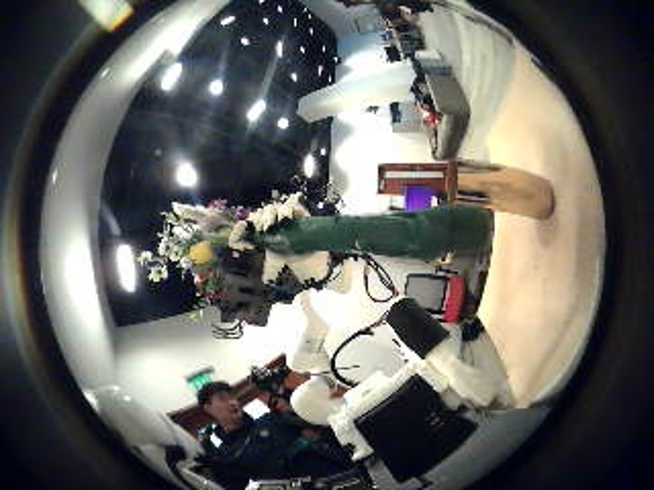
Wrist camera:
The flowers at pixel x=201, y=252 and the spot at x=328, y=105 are 14.7 ft apart.
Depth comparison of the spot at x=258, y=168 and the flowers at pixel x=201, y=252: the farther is the spot at x=258, y=168.
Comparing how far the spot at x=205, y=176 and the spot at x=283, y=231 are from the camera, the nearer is the spot at x=283, y=231.
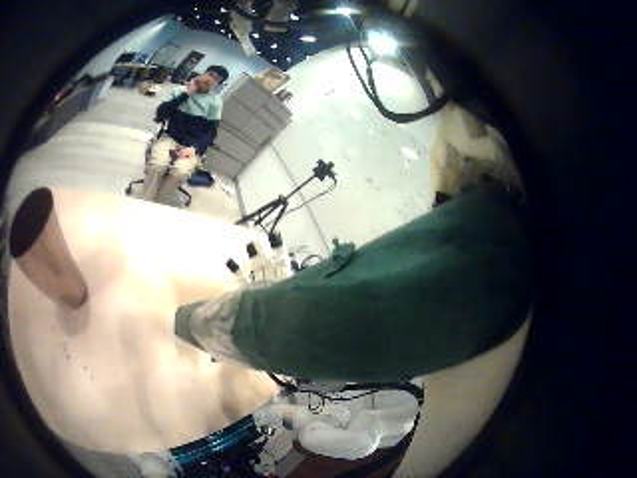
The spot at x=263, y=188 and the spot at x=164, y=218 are 5.3 ft apart.
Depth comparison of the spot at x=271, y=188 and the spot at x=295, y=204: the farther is the spot at x=271, y=188.
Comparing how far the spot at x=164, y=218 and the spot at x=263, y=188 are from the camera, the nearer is the spot at x=164, y=218.
